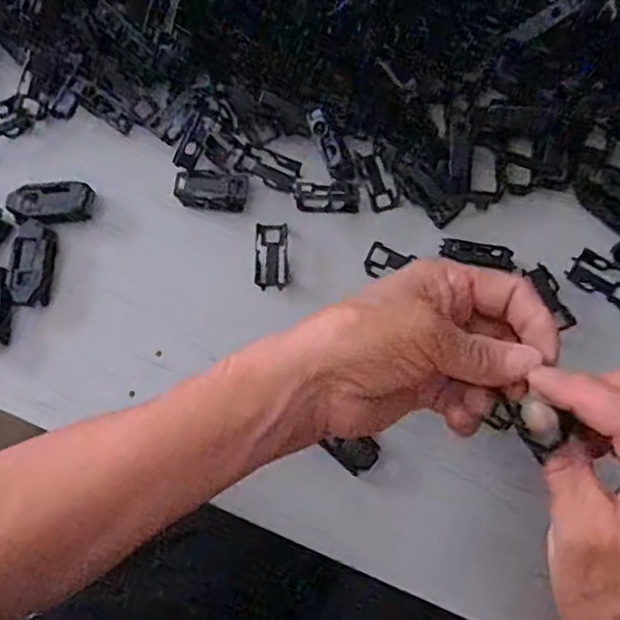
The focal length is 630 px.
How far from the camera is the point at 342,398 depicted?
0.876 ft

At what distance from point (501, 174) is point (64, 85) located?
0.911 feet

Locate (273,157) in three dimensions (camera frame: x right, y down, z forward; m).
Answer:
(-0.023, -0.095, 0.394)

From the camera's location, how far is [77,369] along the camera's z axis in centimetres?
36.4

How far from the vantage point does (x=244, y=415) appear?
26.7 centimetres

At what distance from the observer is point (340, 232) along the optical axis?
15.08 inches

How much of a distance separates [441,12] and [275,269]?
18.3cm

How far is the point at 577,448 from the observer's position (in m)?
0.258

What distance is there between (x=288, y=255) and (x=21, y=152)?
18.6 centimetres

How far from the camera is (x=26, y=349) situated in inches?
14.37

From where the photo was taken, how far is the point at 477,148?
388 mm

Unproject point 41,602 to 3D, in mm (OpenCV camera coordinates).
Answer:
(-119, 130, 281)

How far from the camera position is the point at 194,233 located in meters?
0.383

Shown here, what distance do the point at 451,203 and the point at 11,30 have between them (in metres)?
0.297

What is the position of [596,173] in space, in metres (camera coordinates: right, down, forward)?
(0.175, -0.084, 0.388)

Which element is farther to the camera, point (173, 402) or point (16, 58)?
point (16, 58)

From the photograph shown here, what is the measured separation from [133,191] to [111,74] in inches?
2.95

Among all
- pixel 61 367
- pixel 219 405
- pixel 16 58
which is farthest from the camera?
pixel 16 58

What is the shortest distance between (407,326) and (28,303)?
0.230 meters

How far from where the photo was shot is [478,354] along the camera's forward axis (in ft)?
0.897

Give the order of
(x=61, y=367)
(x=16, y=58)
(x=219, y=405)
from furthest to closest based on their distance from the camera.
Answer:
1. (x=16, y=58)
2. (x=61, y=367)
3. (x=219, y=405)

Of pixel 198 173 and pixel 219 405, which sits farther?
pixel 198 173
